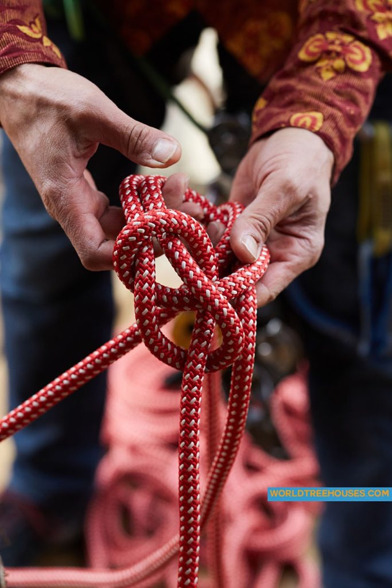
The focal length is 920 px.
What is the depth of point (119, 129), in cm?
62.2
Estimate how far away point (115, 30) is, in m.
0.888
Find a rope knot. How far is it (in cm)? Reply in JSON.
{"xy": [186, 265], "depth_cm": 60.9}
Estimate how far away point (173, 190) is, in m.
0.663
